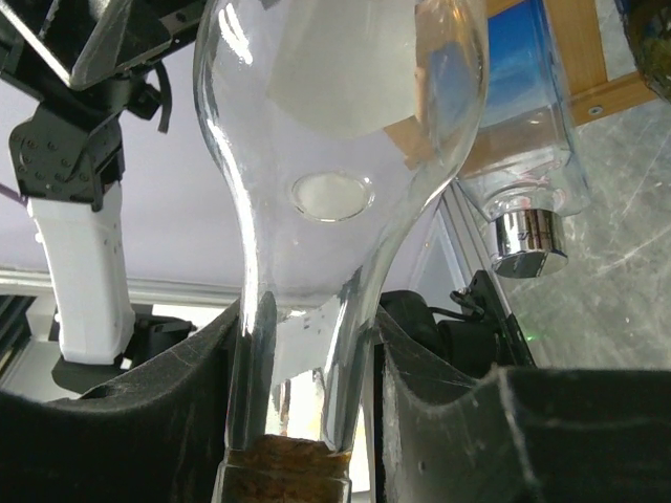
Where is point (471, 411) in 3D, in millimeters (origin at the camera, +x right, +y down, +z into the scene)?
(13, 15, 42)

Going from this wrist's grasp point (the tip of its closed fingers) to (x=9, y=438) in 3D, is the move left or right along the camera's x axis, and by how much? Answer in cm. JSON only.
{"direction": "left", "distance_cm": 2.1}

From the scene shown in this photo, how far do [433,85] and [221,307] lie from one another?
0.762 meters

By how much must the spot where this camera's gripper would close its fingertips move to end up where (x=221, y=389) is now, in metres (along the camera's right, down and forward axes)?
(-0.017, 0.012, -0.051)

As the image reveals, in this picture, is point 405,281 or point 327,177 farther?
point 405,281

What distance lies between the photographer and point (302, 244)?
11.2 cm

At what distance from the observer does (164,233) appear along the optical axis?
2.463ft

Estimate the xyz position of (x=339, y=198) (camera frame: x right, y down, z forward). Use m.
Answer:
(0.001, -0.013, 0.109)

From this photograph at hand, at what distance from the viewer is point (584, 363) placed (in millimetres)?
374

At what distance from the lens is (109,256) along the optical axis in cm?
38.9

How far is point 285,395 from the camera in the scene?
4.36 inches

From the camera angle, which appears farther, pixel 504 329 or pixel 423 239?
pixel 423 239

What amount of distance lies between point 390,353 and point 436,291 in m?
0.641

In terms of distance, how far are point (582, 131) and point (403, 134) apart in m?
0.366

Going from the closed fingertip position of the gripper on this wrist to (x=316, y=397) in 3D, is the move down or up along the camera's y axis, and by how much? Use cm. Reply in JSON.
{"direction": "down", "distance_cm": 1.8}

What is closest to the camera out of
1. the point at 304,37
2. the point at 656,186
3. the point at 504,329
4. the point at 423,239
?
the point at 304,37

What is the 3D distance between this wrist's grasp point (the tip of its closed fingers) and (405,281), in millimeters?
687

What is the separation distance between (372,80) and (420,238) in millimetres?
694

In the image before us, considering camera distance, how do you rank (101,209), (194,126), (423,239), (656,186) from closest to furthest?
(656,186)
(101,209)
(194,126)
(423,239)

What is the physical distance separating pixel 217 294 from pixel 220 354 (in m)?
0.748

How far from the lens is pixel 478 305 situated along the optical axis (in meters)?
0.532

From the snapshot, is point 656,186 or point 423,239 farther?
point 423,239

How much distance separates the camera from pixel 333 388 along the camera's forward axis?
11.4cm

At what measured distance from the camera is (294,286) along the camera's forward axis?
0.370 ft

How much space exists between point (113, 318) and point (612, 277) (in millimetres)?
432

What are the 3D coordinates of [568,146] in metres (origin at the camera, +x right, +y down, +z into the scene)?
(0.100, -0.045, 0.195)

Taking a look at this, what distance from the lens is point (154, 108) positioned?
349 millimetres
